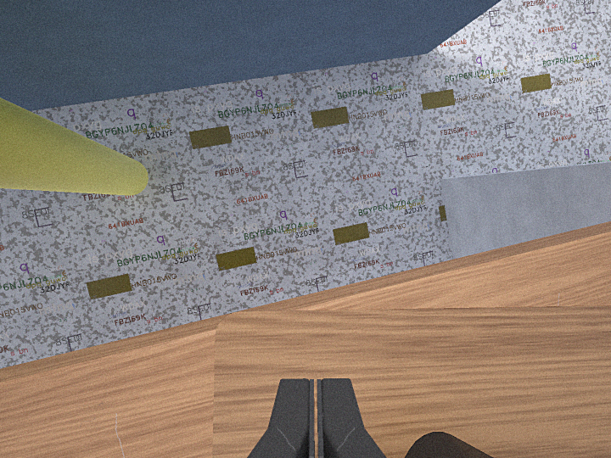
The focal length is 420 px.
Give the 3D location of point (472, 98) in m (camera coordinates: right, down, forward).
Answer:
(0.477, -0.372, 1.191)

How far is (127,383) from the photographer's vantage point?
0.215 metres

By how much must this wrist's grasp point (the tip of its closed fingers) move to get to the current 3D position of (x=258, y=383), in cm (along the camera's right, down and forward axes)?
(-2.9, 3.0, 9.0)

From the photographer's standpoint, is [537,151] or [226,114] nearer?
[226,114]

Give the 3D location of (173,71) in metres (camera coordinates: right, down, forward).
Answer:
(-0.283, -0.338, 0.895)

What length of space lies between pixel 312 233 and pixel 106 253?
0.523 metres

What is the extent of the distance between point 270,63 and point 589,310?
866mm

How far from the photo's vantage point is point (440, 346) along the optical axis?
0.248m

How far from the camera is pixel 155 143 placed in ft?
3.395

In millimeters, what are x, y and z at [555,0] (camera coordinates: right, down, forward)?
(732, -670, 1221)

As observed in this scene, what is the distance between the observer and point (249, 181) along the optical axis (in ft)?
3.560

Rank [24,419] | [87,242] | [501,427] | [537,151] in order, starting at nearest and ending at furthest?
[24,419]
[501,427]
[87,242]
[537,151]

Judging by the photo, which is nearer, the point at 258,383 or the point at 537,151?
the point at 258,383

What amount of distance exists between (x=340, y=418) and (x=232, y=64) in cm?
92.6

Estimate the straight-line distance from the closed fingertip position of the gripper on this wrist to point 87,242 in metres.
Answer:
1.032

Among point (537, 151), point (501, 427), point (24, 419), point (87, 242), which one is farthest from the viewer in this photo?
point (537, 151)

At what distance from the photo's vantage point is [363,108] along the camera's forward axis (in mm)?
1131

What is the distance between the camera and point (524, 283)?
0.842ft

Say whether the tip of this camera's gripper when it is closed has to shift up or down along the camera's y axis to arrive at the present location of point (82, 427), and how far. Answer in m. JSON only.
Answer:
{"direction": "down", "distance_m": 0.047}

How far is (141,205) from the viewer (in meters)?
1.038

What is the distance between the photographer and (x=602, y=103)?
127.5 centimetres

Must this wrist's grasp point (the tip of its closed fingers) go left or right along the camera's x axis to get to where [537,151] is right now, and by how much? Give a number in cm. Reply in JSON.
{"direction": "right", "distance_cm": 68.9}

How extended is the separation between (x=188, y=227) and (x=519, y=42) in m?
1.074

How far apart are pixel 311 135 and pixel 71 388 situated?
96.6 centimetres

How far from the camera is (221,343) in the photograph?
0.223 m

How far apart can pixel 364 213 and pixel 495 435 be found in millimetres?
910

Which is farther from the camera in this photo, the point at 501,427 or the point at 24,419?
the point at 501,427
